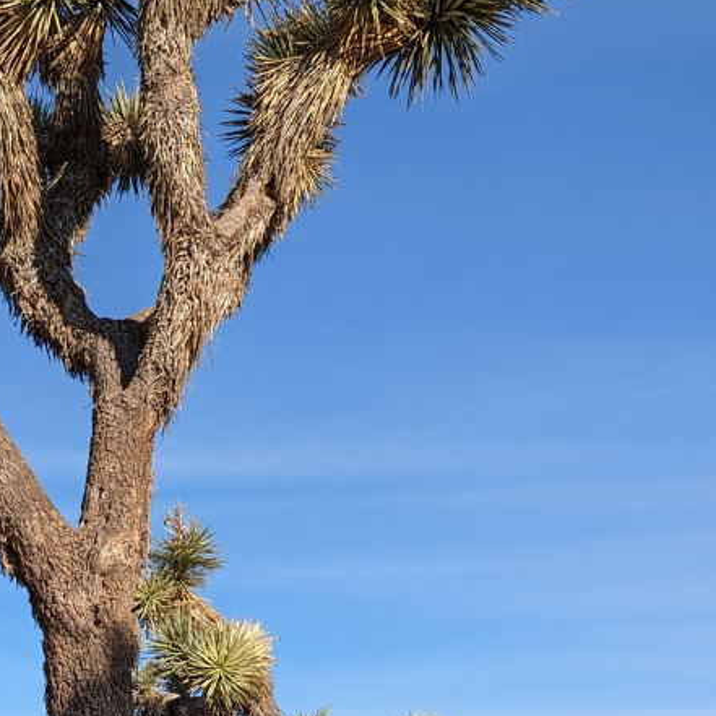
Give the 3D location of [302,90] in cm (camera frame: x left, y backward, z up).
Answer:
(34, -788, 159)

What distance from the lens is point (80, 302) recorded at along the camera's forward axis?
7.57 metres

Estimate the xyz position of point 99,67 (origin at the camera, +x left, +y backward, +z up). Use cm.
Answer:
(166, -838, 186)

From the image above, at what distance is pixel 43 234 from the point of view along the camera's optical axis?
7.82m

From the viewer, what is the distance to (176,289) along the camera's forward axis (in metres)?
7.20

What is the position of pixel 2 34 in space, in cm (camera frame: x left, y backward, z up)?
(215, -785, 195)

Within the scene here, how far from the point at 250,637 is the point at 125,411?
389 cm

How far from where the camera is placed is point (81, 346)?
24.4 ft

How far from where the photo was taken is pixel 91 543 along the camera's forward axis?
22.3 ft

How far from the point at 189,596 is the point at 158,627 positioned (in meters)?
0.52

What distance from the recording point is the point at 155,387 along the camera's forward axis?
23.4ft

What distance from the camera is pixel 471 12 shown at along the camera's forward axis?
26.3 ft

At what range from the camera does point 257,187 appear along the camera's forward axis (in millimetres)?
7778

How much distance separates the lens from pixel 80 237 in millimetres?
8104

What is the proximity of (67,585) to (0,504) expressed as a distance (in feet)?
1.76

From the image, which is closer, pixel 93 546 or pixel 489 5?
pixel 93 546

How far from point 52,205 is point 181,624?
4.06 m

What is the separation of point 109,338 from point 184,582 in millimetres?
4487

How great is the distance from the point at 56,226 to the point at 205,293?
1.26 m
